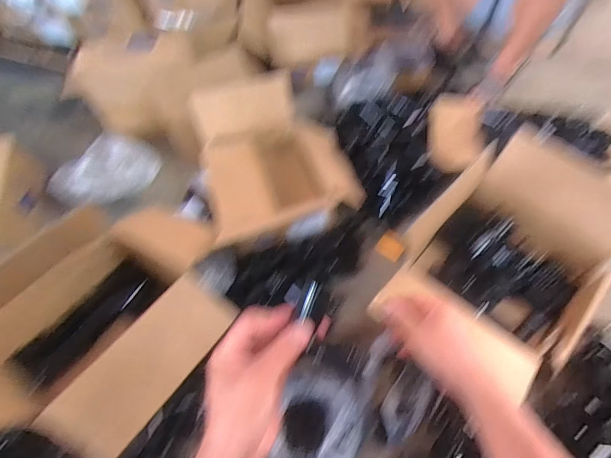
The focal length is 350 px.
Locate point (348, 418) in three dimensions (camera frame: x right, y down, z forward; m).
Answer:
(0.081, 0.351, 0.664)

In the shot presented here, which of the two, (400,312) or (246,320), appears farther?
(400,312)

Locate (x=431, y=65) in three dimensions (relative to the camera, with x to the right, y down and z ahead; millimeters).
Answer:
(475, -615, 1267)

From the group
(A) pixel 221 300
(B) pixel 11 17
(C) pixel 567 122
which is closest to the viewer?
(A) pixel 221 300

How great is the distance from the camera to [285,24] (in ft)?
4.02

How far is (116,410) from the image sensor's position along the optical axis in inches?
25.26

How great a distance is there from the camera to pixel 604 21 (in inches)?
60.15

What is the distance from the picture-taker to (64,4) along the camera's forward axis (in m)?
1.26

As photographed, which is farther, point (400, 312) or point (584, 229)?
point (584, 229)

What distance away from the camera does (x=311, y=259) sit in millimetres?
863

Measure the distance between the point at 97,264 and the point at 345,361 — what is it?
0.66 metres

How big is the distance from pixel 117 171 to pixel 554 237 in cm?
117.4

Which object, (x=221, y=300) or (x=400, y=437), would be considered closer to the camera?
(x=400, y=437)

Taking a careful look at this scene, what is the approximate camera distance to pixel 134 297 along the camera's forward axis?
33.71 inches

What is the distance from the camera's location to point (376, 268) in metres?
0.87

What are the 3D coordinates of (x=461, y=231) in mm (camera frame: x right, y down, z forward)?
(373, 5, 816)

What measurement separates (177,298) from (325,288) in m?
0.33

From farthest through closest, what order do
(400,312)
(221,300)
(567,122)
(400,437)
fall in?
(567,122) → (221,300) → (400,437) → (400,312)

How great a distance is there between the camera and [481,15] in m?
1.27

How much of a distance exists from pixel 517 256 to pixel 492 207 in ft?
0.42

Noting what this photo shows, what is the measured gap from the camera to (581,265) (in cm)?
75.5

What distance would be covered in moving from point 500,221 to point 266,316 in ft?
2.19

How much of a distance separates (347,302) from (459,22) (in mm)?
1214
